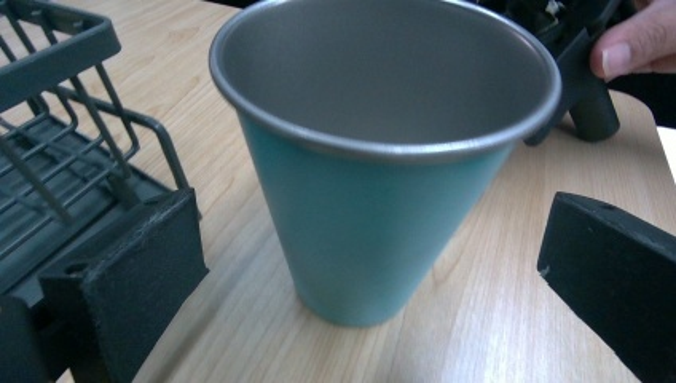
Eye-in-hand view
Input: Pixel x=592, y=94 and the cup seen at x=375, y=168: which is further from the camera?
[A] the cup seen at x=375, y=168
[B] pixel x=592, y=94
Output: B
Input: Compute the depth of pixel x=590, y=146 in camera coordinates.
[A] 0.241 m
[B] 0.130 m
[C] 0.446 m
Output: A
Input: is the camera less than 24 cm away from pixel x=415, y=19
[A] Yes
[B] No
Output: A
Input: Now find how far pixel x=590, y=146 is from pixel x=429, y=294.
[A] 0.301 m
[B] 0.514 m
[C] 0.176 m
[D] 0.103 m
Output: C
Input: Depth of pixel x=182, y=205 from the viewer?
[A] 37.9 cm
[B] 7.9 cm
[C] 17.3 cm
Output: B
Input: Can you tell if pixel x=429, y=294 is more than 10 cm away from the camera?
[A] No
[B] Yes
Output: B
